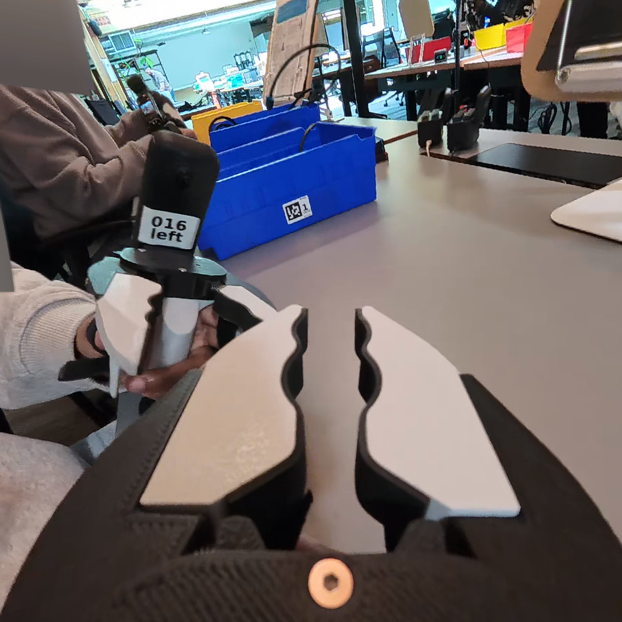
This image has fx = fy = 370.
[request] Where along the depth axis is the spot at pixel (8, 135), counting from the camera in cm?
[reply] 88.5 centimetres
[request] The spot at pixel (485, 227) vs the spot at pixel (411, 458), which is nearer the lens?
[reply] The spot at pixel (411, 458)
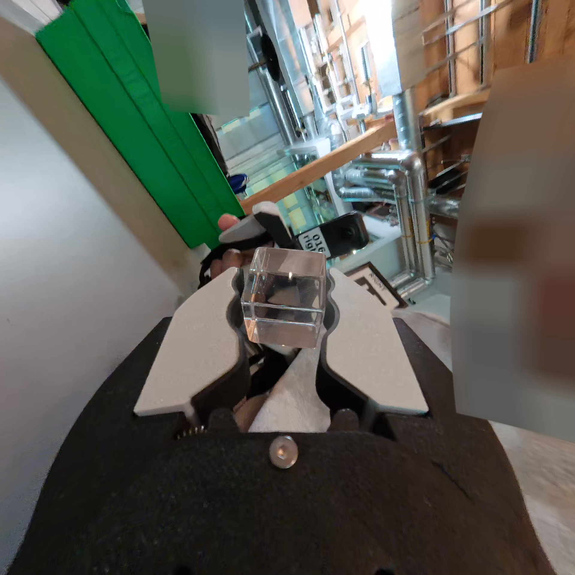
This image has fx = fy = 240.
[request] Where along the depth axis is the green panel near (140, 124), counting from the camera in cm?
[reply] 29.3 centimetres
[request] The spot at pixel (201, 400) vs the spot at pixel (46, 196), which is nearer the lens?
[reply] The spot at pixel (201, 400)
